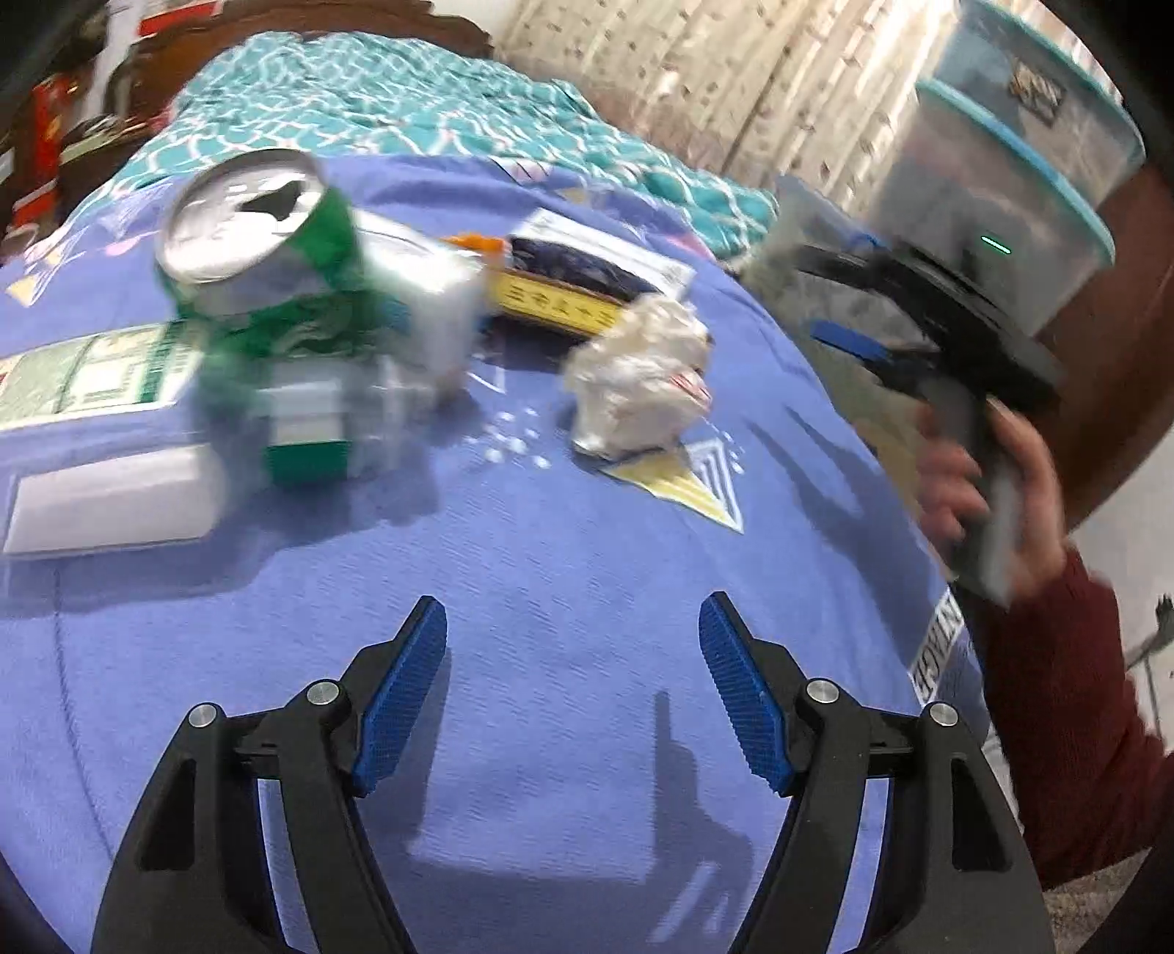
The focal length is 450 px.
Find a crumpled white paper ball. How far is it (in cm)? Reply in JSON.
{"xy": [637, 373], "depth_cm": 17.5}
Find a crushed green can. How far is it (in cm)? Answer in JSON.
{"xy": [249, 241], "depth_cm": 7.8}
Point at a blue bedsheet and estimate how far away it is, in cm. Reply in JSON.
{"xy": [571, 558], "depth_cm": 16.8}
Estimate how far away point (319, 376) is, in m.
0.114
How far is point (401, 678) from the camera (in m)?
0.083
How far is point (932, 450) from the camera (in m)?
0.194
